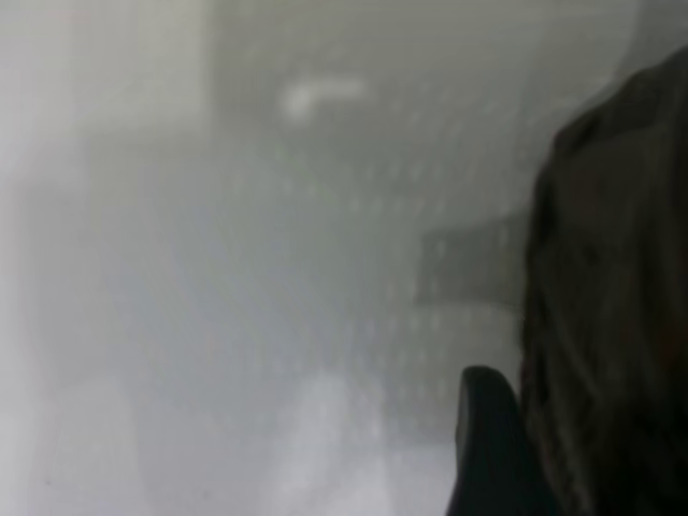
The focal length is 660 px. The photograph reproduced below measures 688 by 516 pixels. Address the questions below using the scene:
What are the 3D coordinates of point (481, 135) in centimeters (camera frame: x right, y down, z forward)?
(3.3, -3.3, 16.9)

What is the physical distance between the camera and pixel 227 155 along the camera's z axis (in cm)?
15.9

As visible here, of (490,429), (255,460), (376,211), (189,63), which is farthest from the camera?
(255,460)

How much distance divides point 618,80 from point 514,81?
0.088ft

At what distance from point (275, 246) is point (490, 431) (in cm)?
8.5

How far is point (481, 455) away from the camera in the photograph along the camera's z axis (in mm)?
96

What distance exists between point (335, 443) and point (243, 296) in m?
0.056

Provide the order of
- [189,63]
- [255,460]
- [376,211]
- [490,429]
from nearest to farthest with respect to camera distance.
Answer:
1. [490,429]
2. [189,63]
3. [376,211]
4. [255,460]

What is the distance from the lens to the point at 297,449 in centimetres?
19.5

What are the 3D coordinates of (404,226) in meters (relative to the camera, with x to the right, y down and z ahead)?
(0.014, -0.011, 0.174)

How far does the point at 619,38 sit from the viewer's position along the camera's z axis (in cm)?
16.4

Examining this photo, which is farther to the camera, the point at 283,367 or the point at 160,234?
the point at 283,367

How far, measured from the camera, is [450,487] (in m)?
0.088

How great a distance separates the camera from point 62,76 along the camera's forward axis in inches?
5.75

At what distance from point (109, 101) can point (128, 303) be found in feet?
0.166

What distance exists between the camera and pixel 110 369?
175mm

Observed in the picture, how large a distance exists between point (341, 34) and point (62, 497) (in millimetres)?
146

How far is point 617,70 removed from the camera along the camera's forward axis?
16.7cm

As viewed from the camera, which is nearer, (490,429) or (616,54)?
(490,429)

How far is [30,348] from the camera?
0.169 m

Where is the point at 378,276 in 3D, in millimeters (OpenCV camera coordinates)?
(8, 3, 179)

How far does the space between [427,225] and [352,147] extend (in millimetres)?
30

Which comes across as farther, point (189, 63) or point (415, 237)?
point (415, 237)
